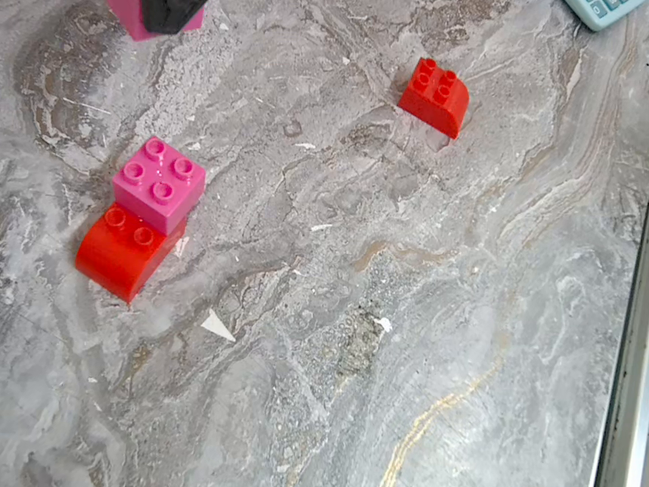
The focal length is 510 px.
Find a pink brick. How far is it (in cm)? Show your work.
Position in the image: (160, 183)
Endpoints: (137, 216), (180, 154)
Size in the image = sqrt((180 - 137)^2 + (216 - 154)^2) = 75 px
Actual size: about 3.4 cm
Distance = focal length * actual size / size in the image = 510 * 3.4 / 75 = 23.1 cm
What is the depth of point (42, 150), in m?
0.27
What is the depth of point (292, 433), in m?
0.25
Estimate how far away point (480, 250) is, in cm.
32.7
